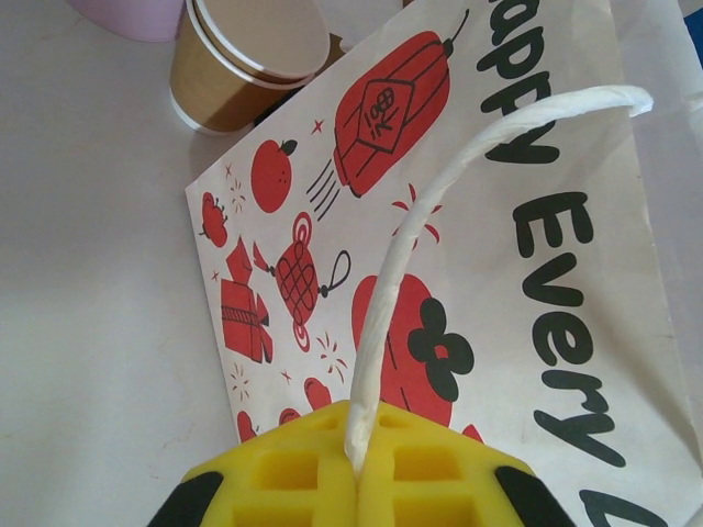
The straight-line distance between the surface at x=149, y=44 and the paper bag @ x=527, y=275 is 0.33 metres.
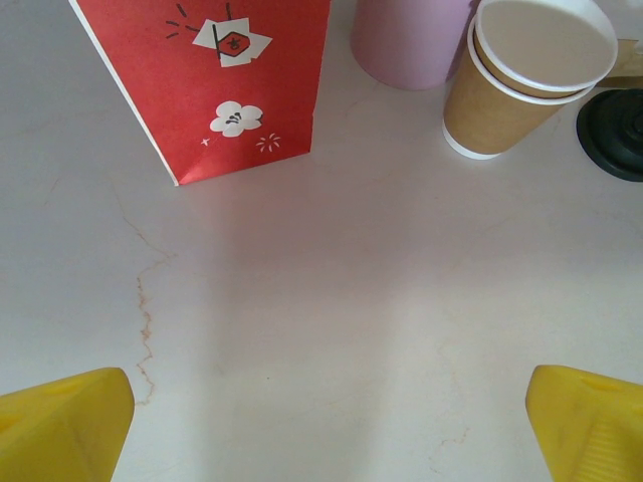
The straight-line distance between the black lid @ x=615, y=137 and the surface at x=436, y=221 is 0.17 metres.
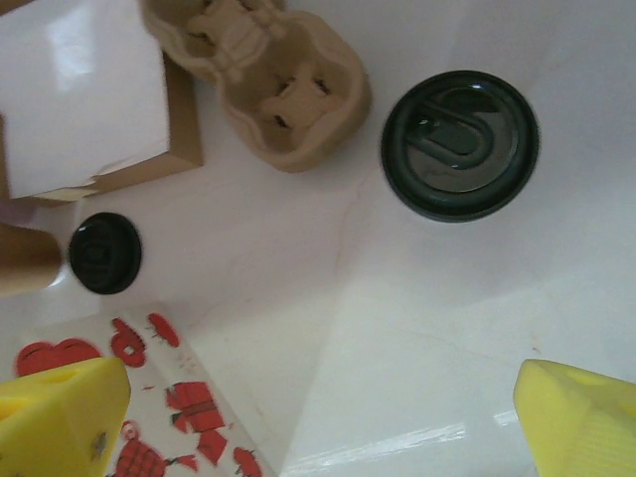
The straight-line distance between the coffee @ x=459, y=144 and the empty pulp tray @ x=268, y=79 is 0.18 metres.
